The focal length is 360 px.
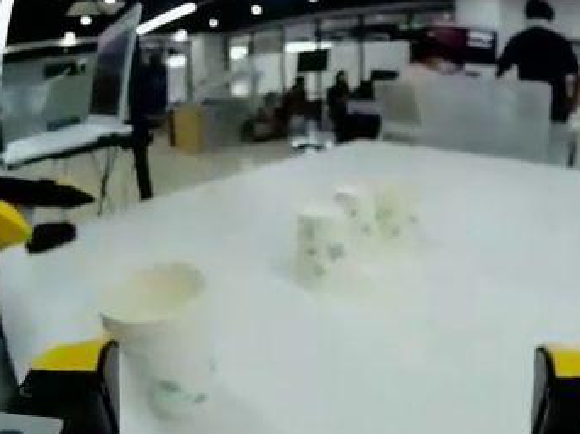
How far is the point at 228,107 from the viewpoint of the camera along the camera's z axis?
5.365 meters

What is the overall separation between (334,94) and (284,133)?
1045mm

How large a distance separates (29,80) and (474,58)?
6382 mm

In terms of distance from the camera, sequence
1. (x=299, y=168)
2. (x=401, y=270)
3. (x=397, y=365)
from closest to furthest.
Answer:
(x=397, y=365) < (x=401, y=270) < (x=299, y=168)

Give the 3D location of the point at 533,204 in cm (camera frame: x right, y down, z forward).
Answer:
(46.8, -1.7, 58.2)

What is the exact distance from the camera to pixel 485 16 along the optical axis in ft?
13.091

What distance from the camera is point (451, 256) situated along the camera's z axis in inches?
16.71

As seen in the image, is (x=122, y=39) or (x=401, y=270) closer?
(x=401, y=270)

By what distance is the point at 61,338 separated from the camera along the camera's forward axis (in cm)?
29.3

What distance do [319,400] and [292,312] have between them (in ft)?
0.382

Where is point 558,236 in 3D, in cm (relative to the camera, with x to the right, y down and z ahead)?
(40.8, 3.8, 44.0)

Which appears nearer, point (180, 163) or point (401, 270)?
point (401, 270)

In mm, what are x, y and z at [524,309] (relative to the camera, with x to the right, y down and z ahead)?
(234, 99, 300)

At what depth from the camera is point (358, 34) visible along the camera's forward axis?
194.13 inches

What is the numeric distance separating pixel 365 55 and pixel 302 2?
4.309 feet

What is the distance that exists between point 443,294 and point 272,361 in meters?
0.192

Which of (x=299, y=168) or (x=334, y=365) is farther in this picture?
(x=299, y=168)

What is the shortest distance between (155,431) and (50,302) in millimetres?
241

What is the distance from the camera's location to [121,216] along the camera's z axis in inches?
24.51

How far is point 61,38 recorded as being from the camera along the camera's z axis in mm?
4819

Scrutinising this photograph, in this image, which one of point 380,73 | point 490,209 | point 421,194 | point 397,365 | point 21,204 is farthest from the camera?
point 380,73

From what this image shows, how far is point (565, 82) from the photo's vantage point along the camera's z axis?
5.537 ft

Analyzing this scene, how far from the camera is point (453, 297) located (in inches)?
13.42
